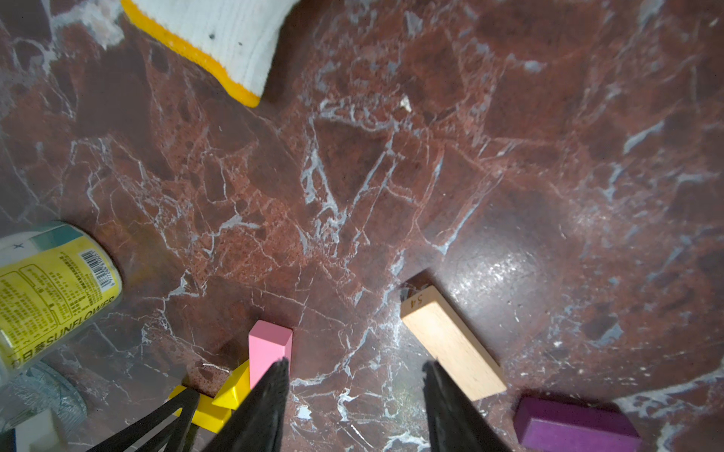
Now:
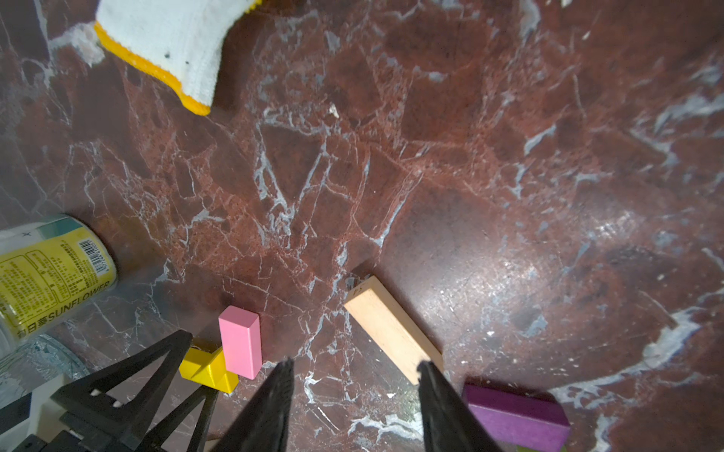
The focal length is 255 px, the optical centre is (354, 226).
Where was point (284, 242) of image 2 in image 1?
[330, 251]
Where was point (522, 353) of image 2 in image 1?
[589, 363]
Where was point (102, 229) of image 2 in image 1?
[106, 238]
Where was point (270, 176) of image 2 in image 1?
[321, 178]
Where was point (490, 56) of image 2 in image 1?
[600, 43]
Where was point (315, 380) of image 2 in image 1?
[350, 397]
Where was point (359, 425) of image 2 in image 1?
[396, 442]
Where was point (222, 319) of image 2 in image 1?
[252, 336]
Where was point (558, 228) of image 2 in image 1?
[650, 232]
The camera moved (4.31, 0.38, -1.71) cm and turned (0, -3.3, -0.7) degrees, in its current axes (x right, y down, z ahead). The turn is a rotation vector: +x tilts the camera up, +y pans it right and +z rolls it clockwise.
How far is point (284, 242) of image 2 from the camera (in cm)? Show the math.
In image 1: (330, 251)
Lens distortion: small
Corrected for the turn = (330, 251) rotated by (0, 3.3, 0.7) degrees = (344, 251)
Parallax in x = 344 - 284 = 60 px
Pixels from centre = 344 - 354 = -10 px
Depth = (focal length · move right - pixels from centre · move ahead) / parallax = (255 · 4.31 - (-10) · (-1.71)) / 60 = (1099.05 - 17.1) / 60 = 1081.95 / 60 = 18.0 cm
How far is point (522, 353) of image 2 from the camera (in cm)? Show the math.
In image 1: (589, 363)
Lens distortion: small, but non-square pixels can throw off triangulation
Estimated depth ≈ 16.3 cm
